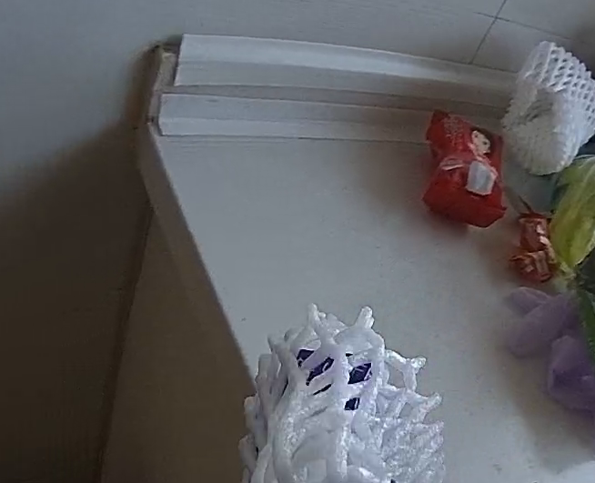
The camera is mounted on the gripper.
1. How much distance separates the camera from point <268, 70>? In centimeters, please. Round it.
41 centimeters
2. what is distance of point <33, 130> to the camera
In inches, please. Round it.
15 inches
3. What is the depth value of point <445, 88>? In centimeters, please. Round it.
49 centimeters
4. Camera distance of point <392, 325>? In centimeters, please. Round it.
35 centimeters
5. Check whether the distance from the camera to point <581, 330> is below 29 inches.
Yes
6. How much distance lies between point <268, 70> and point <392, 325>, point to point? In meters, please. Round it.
0.18 meters
